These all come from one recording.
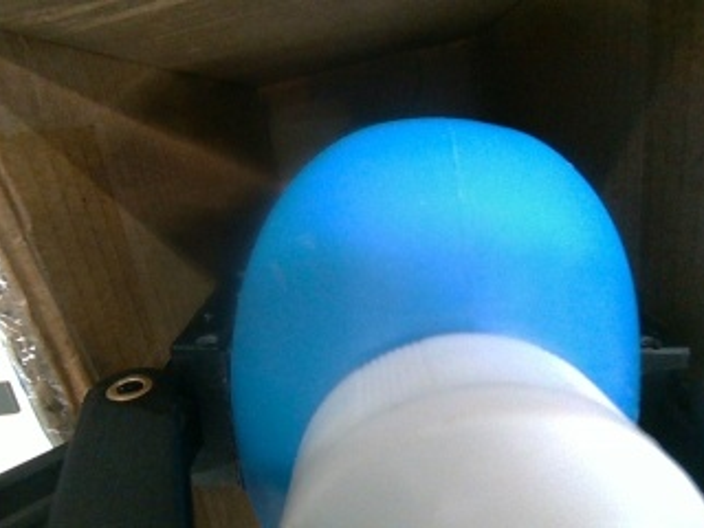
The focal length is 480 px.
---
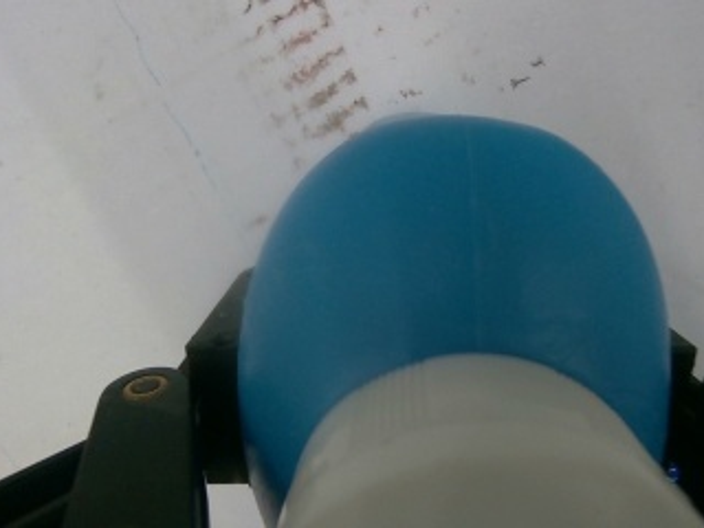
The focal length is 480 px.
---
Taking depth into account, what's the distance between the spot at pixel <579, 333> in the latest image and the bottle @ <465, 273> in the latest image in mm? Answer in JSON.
{"answer_mm": 20}
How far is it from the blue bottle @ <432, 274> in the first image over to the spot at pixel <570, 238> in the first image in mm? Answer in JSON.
{"answer_mm": 24}
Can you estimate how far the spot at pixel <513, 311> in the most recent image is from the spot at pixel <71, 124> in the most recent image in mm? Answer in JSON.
{"answer_mm": 208}
